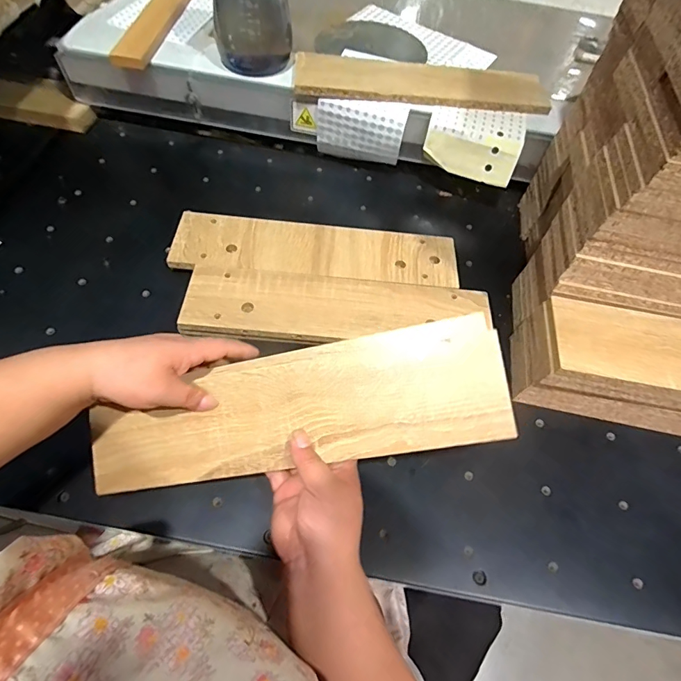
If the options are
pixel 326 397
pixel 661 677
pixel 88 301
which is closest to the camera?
pixel 326 397

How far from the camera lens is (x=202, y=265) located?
0.514m

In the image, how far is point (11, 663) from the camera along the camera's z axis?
184 mm

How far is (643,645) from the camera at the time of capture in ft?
3.602

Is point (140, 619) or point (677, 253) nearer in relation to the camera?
point (140, 619)

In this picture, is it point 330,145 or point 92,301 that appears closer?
point 92,301

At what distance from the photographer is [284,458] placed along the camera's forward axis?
0.359 meters

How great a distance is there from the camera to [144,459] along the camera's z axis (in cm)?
37.1

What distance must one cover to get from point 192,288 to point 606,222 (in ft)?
1.446

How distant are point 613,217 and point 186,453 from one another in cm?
43.8

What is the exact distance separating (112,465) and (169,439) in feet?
0.192

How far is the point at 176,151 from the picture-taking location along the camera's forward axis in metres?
0.648

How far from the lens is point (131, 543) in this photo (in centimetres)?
43.9

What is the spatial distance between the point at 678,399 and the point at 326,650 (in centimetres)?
40.3

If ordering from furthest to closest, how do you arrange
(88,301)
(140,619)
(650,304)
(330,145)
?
(330,145) → (88,301) → (650,304) → (140,619)

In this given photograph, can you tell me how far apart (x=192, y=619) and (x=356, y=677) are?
0.126 m

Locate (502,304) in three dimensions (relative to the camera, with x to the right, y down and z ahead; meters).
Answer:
(0.221, -0.050, 0.557)

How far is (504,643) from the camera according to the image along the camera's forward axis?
111.4cm

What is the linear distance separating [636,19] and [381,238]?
1.086 feet

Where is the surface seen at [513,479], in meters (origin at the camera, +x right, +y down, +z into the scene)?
(0.184, 0.147, 0.434)

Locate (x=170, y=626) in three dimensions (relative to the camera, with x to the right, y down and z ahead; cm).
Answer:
(-9.2, 15.5, 22.2)

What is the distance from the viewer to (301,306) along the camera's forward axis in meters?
0.498

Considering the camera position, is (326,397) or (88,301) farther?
(88,301)
